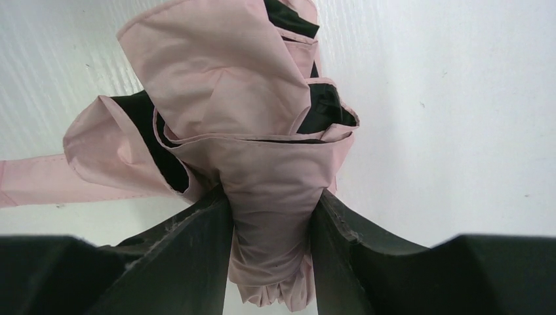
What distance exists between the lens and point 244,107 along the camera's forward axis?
100mm

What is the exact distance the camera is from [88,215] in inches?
6.31

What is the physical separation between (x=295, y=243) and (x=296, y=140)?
4.8 cm

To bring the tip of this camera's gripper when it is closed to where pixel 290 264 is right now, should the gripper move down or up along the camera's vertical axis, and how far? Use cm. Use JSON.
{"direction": "down", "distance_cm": 3.0}

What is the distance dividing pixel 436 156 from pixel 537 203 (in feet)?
0.328

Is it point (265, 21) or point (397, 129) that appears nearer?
point (265, 21)

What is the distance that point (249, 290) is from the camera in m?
0.135

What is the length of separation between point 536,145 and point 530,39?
0.072m

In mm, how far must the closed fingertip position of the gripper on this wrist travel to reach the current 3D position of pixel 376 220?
86

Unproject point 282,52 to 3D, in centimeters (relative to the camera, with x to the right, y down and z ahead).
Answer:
(0.2, -3.4, 9.2)

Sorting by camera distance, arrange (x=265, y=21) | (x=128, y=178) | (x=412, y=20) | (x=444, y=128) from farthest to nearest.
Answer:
(x=444, y=128), (x=412, y=20), (x=128, y=178), (x=265, y=21)

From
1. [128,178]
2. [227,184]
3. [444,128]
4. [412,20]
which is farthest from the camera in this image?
[444,128]

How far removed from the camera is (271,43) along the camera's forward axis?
3.59 inches

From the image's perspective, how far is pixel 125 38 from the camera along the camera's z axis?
9.8 cm

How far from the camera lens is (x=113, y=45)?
0.141 meters

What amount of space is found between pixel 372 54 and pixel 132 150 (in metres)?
0.138

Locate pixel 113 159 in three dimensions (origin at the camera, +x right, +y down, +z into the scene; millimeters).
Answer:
(-79, 2, 136)

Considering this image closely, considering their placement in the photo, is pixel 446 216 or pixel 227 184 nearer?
pixel 227 184

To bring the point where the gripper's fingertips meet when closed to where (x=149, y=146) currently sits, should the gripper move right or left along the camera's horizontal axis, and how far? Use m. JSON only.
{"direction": "left", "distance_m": 0.053}

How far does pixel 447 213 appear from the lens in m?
0.199

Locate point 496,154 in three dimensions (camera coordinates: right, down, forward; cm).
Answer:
(15.2, -0.1, 19.3)

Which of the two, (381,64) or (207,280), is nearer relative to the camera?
(207,280)

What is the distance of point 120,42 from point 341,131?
87 mm

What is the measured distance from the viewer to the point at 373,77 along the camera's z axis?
6.51 inches

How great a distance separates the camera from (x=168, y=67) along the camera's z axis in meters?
0.100

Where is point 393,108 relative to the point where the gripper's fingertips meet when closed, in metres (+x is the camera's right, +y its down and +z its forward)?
(0.074, -0.047, 0.023)

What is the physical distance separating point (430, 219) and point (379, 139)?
7.4 cm
